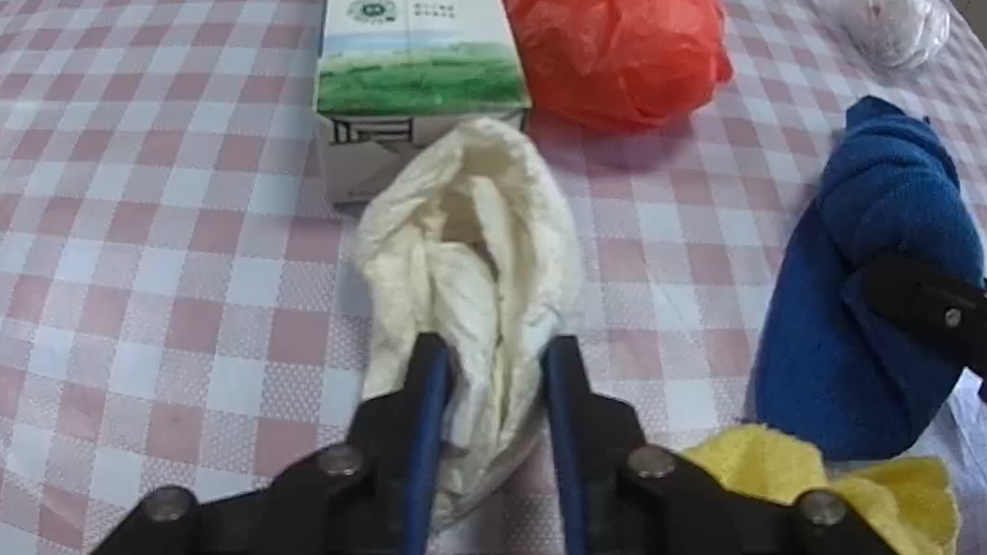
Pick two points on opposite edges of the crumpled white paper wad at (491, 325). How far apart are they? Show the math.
True size ~ 4.3 cm
Endpoints: (369, 334), (567, 320)
Size in pixels = sqrt((567 - 369)**2 + (334 - 320)**2) = 198 px
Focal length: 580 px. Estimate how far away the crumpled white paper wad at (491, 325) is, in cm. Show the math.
Distance from the camera = focal length * true size / size in pixels = 580 * 4.3 / 198 = 12.6 cm
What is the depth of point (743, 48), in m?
0.239
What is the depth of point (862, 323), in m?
0.146
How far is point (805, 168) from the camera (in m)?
0.199
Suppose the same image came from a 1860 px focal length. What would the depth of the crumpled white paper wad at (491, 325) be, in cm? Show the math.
Distance from the camera = focal length * true size / size in pixels = 1860 * 4.3 / 198 = 40.4 cm
